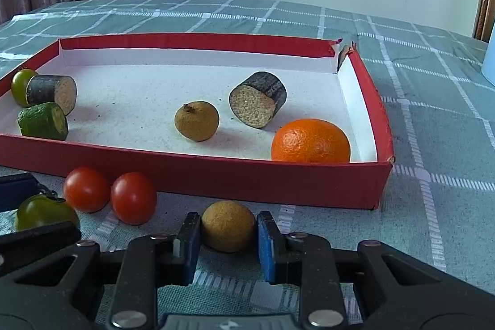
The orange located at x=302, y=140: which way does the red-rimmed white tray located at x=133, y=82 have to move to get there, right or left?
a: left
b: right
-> b
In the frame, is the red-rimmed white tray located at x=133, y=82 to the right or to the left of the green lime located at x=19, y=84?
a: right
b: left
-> a
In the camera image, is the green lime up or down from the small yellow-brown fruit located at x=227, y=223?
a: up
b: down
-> a
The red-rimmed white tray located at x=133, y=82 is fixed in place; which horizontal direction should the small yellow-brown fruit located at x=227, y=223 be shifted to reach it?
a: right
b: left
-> b
